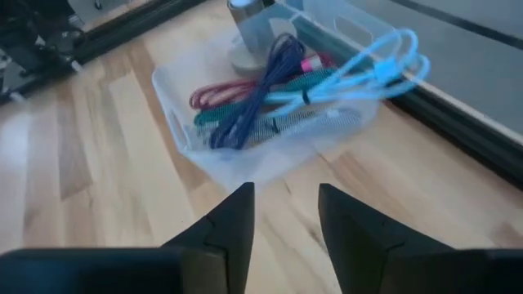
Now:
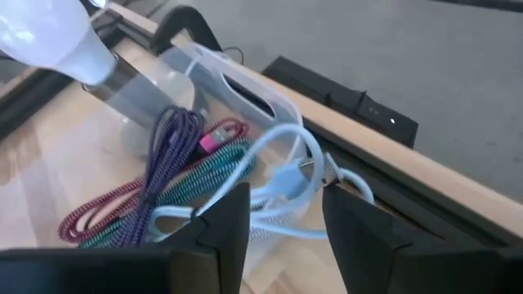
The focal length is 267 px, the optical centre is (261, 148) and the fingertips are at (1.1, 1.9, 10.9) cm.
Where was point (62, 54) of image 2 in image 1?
out of view
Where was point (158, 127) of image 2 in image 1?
[277, 44]
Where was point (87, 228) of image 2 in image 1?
[207, 103]
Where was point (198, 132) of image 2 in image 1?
[300, 56]
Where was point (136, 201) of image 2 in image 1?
[247, 90]
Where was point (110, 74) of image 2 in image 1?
[251, 3]
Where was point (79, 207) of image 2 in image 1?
[203, 86]
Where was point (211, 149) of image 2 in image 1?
[306, 70]
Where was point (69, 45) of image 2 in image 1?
out of view
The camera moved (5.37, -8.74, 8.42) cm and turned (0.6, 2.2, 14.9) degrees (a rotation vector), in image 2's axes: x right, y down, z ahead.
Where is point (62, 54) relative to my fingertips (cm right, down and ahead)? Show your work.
In image 1: out of view, so can't triangulate
Depth ≈ 17.3 cm
Right of the camera ≈ -13.1 cm
Down from the camera ≈ -6.2 cm
From the fingertips = (right, down, depth) - fingertips = (-13.1, -6.2, 17.3) - (1.1, 1.9, 10.9) = (-14.2, -8.1, 6.4) cm
If I closed now, would that point be between the fingertips? no
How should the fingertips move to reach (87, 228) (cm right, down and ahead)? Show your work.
In image 1: (207, 103)
Lens distortion: small
Corrected for the turn = (207, 103) rotated by (-0.6, -2.2, -14.9) degrees = (187, 122)
Shift in y = 122 - 228 = -106 px
Pixels from centre = 122 - 148 = -26 px
Depth = (focal length × move down - pixels from centre × move ahead) / shift = (267 × (-8.74) - (-26) × 8.42) / (-106) = (-2333.58 - (-218.92)) / (-106) = -2114.66 / (-106) = 19.9 cm
Right of the camera ≈ -13.2 cm
Down from the camera ≈ 6.0 cm
From the fingertips = (right, down, depth) - fingertips = (-13.2, 6.0, 19.9) - (1.1, 1.9, 10.9) = (-14.3, 4.1, 9.0) cm
If I closed now, would that point be between the fingertips? no
